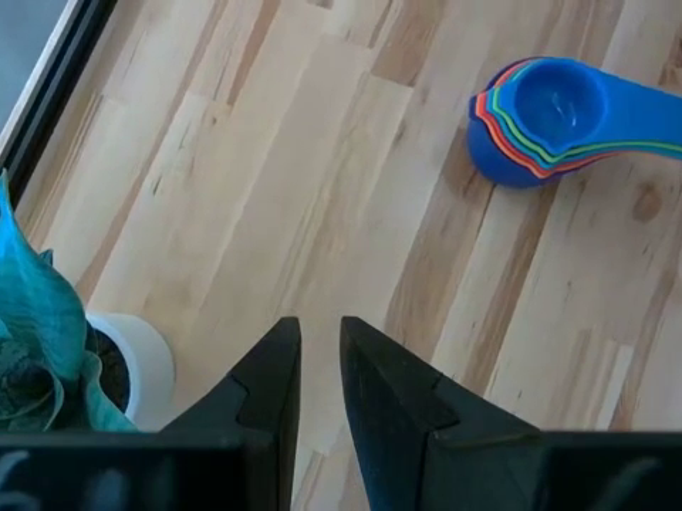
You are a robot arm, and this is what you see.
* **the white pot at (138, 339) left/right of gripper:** left
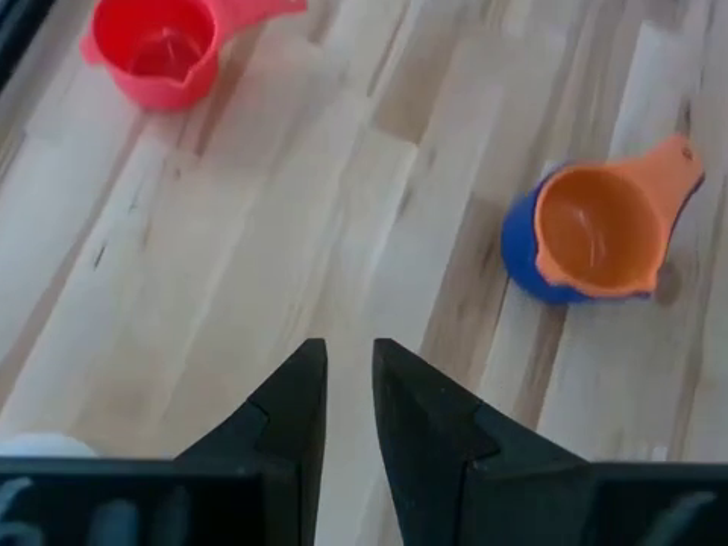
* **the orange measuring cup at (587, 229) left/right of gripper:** right
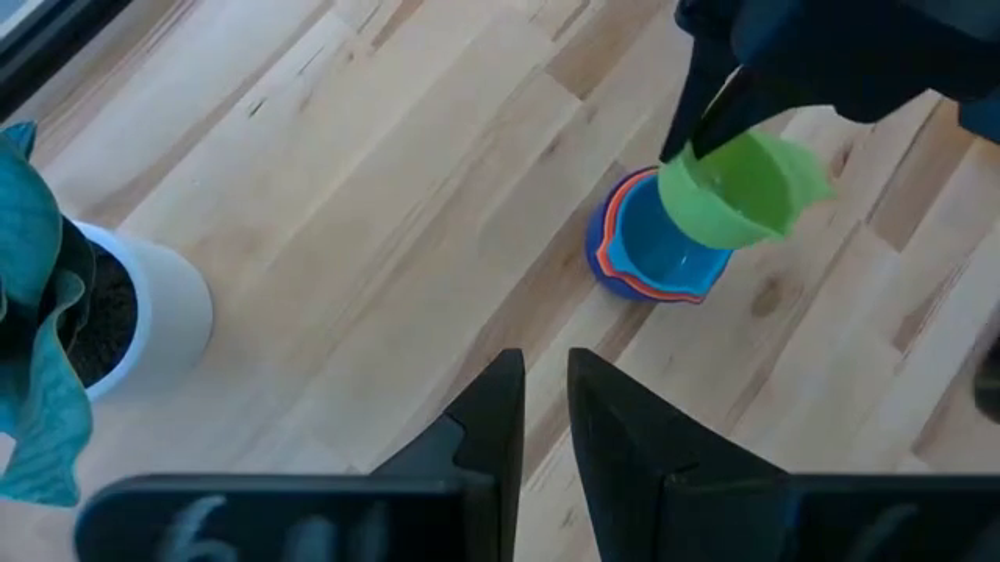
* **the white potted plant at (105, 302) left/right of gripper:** left
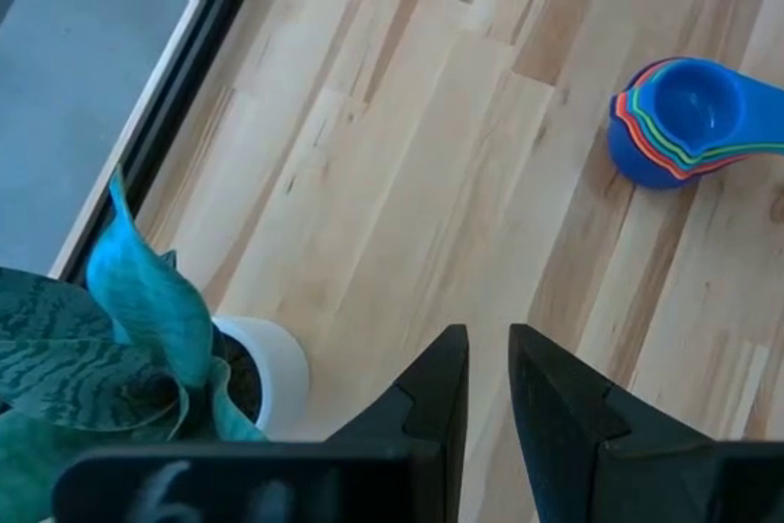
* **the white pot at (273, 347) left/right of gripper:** left
